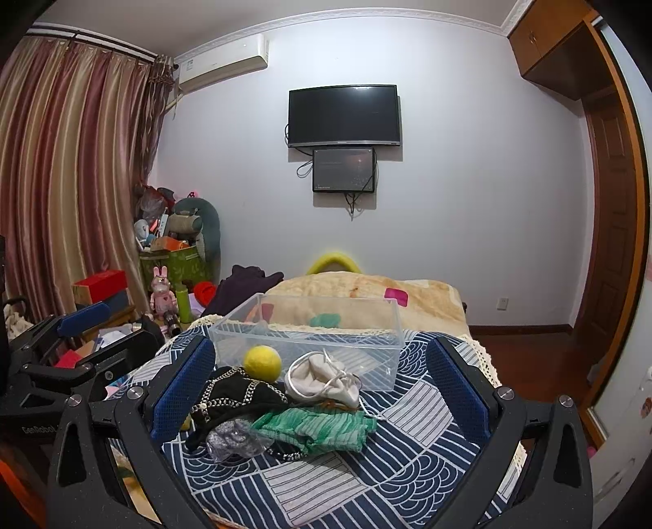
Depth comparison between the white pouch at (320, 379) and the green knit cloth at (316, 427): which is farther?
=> the white pouch
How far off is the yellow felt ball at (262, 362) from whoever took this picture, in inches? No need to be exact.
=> 11 inches
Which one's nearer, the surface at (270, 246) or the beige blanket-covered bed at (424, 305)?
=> the beige blanket-covered bed at (424, 305)
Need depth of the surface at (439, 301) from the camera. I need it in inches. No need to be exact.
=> 32 inches
